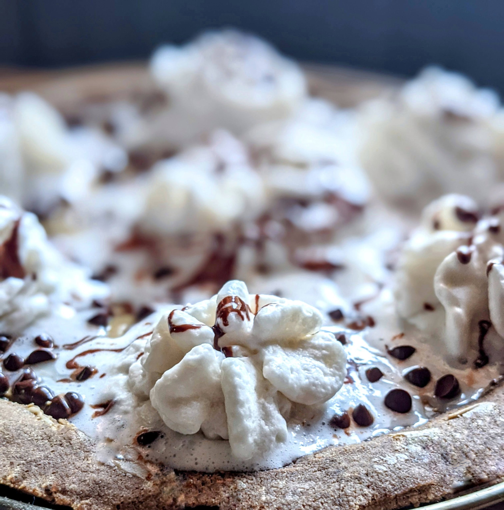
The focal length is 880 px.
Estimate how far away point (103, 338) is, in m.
0.188
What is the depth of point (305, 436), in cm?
16.5
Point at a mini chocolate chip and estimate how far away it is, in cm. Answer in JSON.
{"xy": [40, 356], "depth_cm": 17.9}
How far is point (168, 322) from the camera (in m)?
0.165
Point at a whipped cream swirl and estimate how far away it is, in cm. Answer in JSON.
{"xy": [239, 367], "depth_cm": 16.0}
